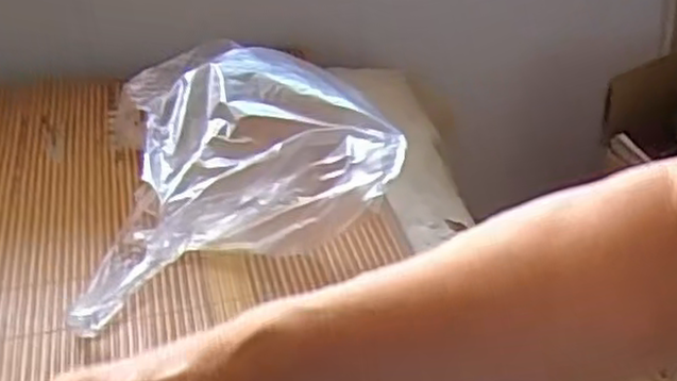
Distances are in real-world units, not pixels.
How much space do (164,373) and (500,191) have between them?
1331 millimetres

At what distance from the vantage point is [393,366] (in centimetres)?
31.4

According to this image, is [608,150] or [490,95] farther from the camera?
[490,95]

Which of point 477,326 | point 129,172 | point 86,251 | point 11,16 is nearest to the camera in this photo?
point 477,326

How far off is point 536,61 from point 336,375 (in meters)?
1.194

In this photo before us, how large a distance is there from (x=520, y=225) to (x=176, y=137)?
1.747ft

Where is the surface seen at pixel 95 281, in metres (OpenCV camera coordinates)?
(-0.237, 0.089, 0.762)

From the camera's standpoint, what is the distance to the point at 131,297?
2.446 ft

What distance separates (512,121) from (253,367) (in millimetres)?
1253

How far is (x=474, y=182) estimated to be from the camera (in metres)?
1.569

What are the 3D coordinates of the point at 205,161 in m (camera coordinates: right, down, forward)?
(-0.127, -0.028, 0.749)

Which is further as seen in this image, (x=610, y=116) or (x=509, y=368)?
(x=610, y=116)

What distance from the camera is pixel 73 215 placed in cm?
84.2

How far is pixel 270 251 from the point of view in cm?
77.0

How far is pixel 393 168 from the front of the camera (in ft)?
2.347

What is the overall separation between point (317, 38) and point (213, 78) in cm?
85.3

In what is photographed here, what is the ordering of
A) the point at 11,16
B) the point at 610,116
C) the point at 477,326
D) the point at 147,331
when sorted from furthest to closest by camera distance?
the point at 11,16, the point at 610,116, the point at 147,331, the point at 477,326

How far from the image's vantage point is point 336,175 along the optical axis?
0.733 m

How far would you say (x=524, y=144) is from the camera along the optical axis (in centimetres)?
152.8

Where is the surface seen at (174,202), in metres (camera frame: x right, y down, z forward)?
(-0.151, 0.011, 0.723)

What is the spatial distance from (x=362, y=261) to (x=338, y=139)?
0.401 ft

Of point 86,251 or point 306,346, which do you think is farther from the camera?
point 86,251

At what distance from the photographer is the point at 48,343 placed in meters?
0.705
